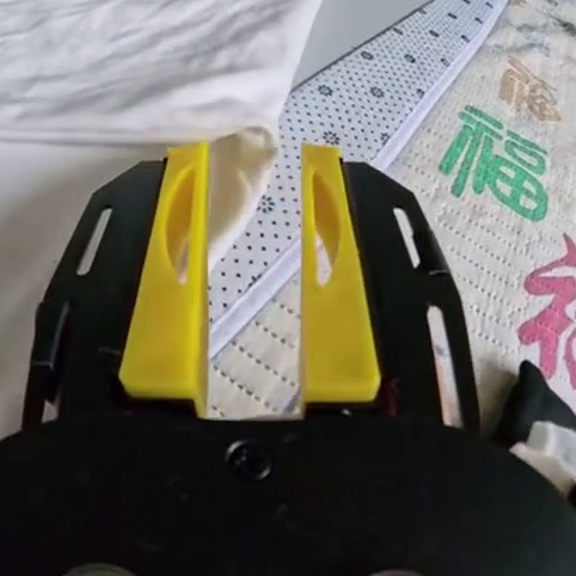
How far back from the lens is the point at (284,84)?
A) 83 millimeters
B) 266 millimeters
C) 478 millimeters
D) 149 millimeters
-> B
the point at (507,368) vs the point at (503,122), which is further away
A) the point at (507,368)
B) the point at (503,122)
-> B
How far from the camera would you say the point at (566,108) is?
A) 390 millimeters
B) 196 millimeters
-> A
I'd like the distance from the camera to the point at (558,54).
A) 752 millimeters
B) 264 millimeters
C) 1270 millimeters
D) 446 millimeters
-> D
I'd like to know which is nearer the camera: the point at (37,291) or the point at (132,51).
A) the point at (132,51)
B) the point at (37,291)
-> B
